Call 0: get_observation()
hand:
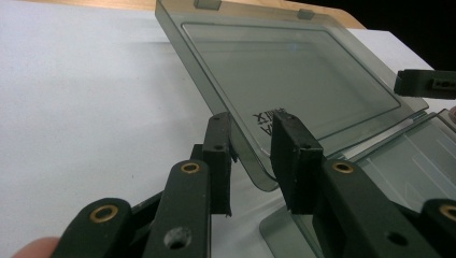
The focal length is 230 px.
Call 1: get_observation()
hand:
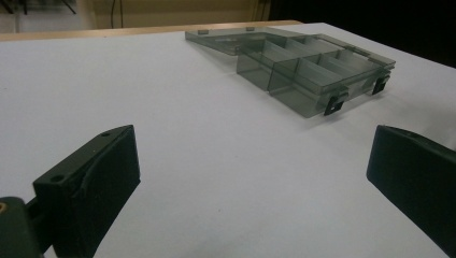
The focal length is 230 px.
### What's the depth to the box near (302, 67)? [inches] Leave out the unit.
11.5

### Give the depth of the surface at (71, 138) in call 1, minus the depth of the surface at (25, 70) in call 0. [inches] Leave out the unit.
2.6

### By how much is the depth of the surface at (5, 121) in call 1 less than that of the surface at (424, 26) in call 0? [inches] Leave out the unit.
24.0

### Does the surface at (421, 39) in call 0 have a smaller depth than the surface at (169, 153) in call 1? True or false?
false

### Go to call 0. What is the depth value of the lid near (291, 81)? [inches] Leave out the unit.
8.1

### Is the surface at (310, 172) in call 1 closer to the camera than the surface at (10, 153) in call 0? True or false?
false

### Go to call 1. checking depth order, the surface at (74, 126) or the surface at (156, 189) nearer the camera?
surface at (156, 189)

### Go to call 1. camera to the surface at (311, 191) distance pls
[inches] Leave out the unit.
7.0

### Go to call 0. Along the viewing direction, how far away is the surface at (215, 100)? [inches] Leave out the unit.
5.4

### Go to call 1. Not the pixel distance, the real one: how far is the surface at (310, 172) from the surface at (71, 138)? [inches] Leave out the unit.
7.7

